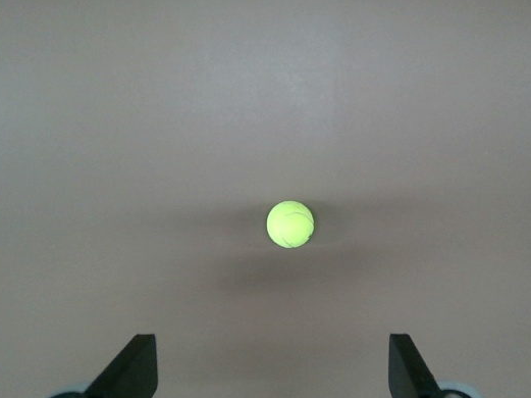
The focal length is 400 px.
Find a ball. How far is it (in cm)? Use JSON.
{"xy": [288, 226], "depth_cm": 53.6}
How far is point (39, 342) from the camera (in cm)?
60.8
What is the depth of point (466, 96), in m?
0.56
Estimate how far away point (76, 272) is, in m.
0.59
